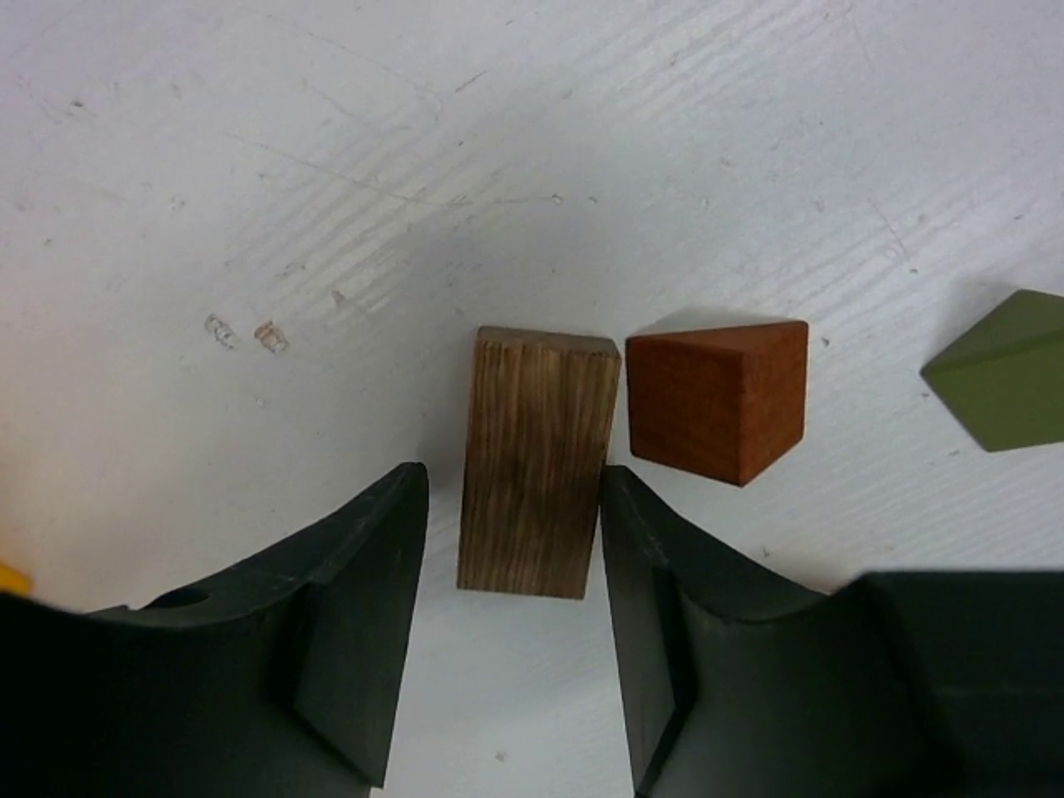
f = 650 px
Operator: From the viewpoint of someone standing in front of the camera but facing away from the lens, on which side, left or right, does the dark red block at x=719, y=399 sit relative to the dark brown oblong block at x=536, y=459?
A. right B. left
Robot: A
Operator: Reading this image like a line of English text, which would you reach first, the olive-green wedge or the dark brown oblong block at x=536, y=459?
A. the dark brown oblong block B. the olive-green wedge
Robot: A
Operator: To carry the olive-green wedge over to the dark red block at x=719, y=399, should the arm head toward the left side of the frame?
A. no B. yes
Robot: B
